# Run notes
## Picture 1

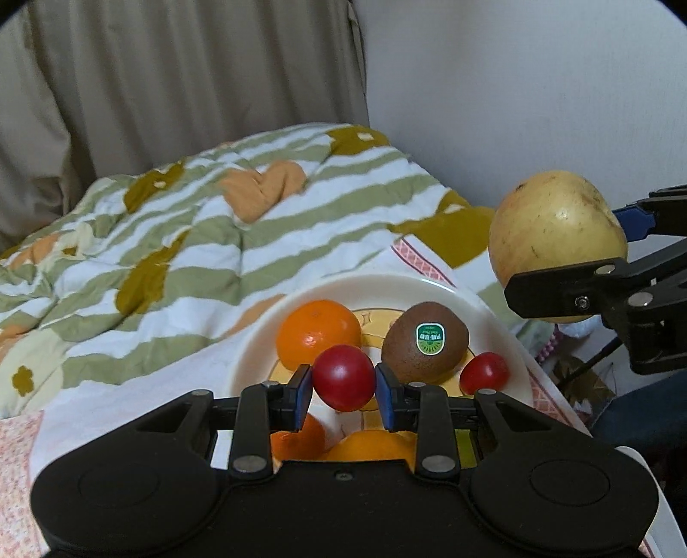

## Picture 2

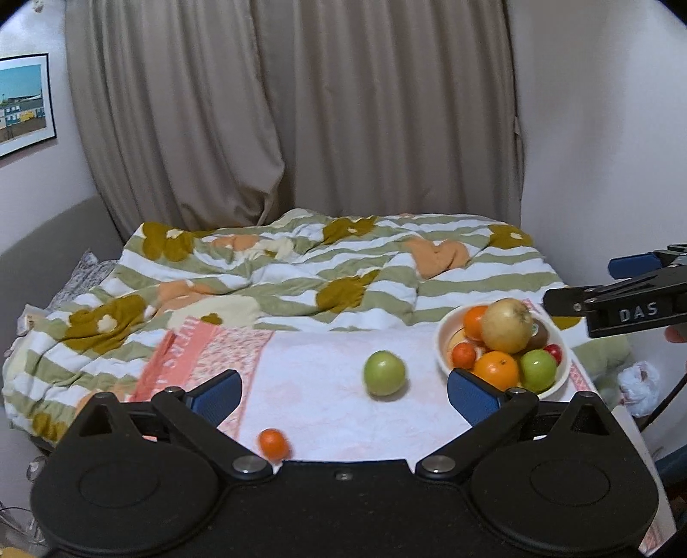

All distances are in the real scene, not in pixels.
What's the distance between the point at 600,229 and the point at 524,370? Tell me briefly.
About 80.3cm, straight-line.
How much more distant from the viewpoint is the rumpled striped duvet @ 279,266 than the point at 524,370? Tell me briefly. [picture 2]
About 69.0cm further away.
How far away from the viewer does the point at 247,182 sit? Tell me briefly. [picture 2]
About 130.7cm.
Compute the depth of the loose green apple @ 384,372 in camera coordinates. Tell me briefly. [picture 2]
37.4cm from the camera.
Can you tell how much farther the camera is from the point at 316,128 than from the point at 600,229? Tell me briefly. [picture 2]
Just about 50.4cm.
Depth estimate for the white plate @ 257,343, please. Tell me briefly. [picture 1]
About 21.9cm from the camera.
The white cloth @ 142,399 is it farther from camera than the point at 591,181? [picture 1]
no
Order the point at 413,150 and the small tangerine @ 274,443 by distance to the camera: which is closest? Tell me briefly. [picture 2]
the small tangerine @ 274,443
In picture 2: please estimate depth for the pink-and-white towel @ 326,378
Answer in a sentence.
That's 42.9cm.
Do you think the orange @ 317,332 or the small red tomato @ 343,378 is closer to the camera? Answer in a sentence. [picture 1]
The small red tomato is closer.
